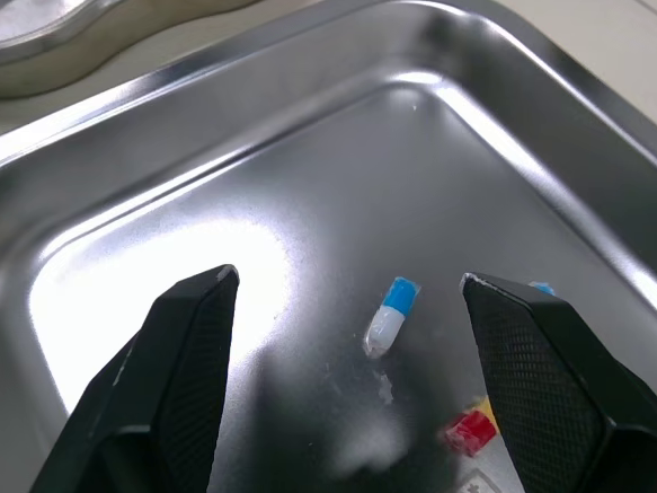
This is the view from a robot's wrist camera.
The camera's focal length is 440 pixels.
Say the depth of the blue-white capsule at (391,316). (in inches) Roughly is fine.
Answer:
5 inches
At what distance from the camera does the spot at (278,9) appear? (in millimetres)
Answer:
196 millimetres
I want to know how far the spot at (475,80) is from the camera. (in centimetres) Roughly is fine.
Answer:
17 centimetres
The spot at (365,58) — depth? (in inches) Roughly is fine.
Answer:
7 inches
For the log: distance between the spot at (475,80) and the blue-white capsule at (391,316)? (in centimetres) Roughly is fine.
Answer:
10 centimetres
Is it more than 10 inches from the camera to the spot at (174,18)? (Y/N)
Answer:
N
